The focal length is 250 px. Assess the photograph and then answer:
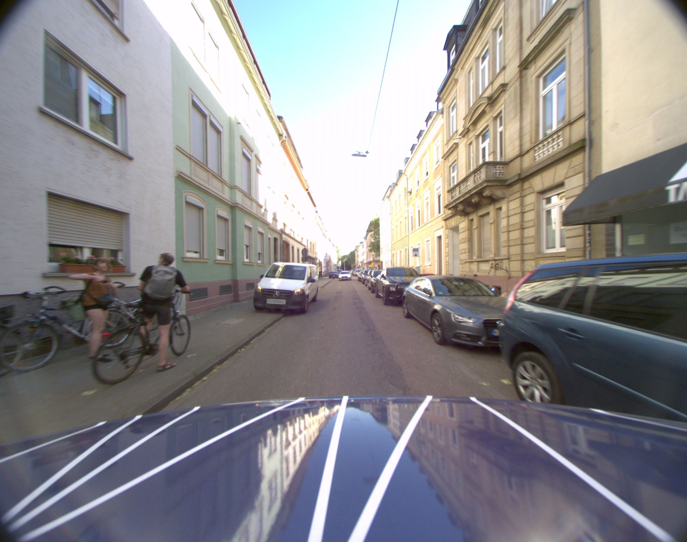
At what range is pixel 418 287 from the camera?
277 inches

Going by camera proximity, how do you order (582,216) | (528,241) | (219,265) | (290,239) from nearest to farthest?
(582,216) → (528,241) → (219,265) → (290,239)

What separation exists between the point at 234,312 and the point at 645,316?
993 cm

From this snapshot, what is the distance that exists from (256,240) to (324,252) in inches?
1777

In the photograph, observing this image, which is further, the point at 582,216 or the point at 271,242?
the point at 271,242

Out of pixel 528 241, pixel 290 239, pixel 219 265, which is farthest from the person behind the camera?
pixel 290 239

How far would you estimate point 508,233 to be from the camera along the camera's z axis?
946cm

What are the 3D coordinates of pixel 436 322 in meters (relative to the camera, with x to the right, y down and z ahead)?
(1.92, 1.05, 5.09)

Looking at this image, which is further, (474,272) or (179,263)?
(474,272)

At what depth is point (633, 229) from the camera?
5726 mm

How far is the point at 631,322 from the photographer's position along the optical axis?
184 centimetres

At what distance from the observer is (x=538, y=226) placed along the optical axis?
8204 mm

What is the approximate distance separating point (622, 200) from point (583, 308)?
14.6 ft

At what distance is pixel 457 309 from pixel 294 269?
6728 millimetres

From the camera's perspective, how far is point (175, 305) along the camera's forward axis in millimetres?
3568

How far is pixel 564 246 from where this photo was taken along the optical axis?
7.71 metres

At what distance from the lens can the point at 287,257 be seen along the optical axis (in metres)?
22.3

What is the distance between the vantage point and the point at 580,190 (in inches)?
263

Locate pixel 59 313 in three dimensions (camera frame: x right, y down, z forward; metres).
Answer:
(-4.21, 0.62, 3.70)

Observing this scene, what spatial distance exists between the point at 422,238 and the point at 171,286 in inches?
785

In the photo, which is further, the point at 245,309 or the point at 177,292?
the point at 245,309

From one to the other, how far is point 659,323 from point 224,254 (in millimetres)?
11618

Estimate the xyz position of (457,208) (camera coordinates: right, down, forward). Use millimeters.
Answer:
(5805, -3149, 12532)
